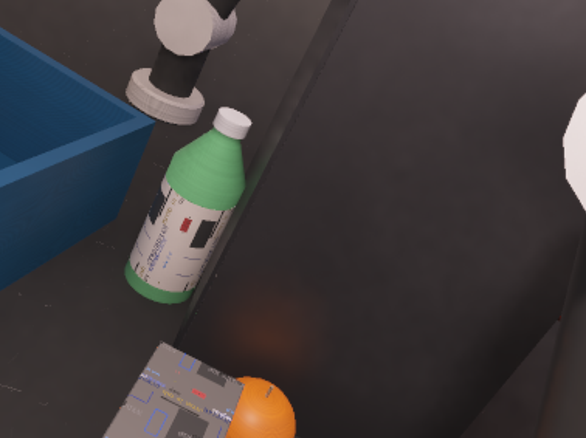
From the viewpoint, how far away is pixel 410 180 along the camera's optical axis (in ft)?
1.425

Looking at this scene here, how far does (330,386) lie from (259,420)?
3.21 inches

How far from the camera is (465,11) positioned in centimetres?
38.2

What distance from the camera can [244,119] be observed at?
55.5cm

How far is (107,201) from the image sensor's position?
634 millimetres

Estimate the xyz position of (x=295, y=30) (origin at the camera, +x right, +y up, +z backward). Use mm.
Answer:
(7, 529, -1799)

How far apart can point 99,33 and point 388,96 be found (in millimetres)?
828

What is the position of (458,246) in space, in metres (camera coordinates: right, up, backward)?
(0.115, -0.019, -0.454)

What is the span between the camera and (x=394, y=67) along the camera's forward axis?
0.401 m

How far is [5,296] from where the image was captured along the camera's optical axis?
528 mm

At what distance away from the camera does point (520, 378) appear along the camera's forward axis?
0.790 metres

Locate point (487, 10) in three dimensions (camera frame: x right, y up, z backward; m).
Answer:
(0.116, 0.124, -0.381)

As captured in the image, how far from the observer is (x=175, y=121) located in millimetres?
928

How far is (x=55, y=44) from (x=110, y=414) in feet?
2.235

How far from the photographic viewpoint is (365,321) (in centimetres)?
48.9
